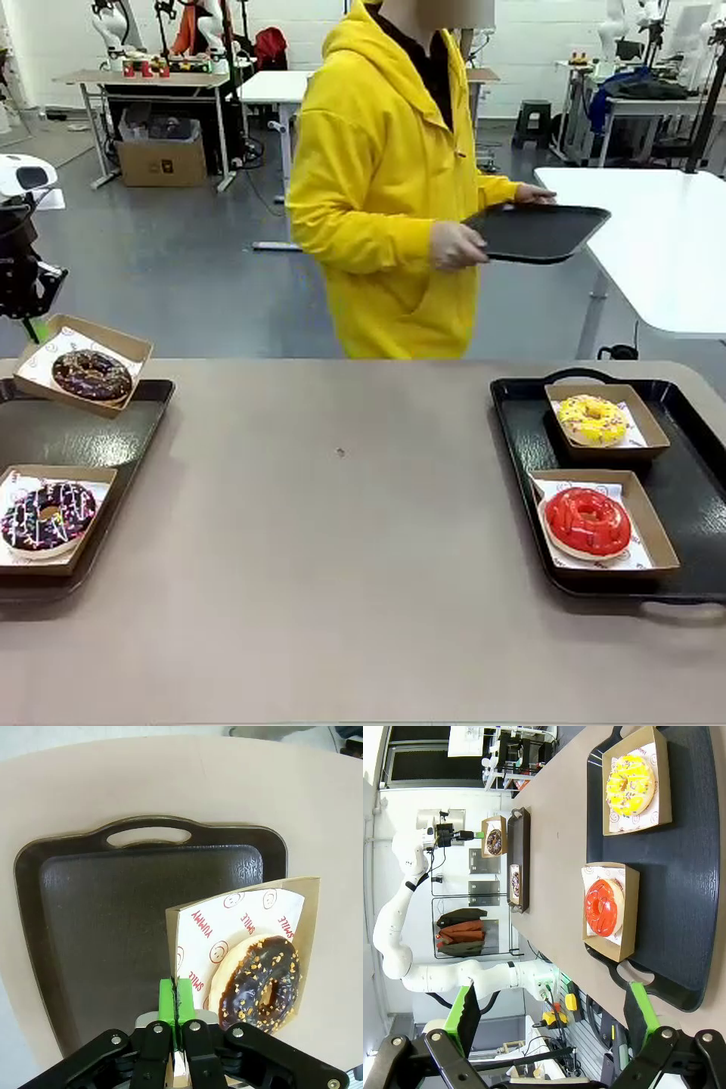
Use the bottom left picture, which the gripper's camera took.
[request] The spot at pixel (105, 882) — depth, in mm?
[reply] Relative to the camera, the spot at pixel (105, 882) sits at a depth of 286 mm.
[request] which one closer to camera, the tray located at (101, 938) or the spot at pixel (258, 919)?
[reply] Between the tray located at (101, 938) and the spot at pixel (258, 919), the lens is nearest to the spot at pixel (258, 919).
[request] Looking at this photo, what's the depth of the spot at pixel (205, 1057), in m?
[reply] Along the camera's viewing axis, the spot at pixel (205, 1057) is 0.086 m out.
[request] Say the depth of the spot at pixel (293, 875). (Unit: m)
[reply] The z-distance from the camera to the spot at pixel (293, 875) is 0.310 m.
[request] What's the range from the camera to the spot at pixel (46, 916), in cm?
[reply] The distance from the camera to the spot at pixel (46, 916) is 28.7 cm.
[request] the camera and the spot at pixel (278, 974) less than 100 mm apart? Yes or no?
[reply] no
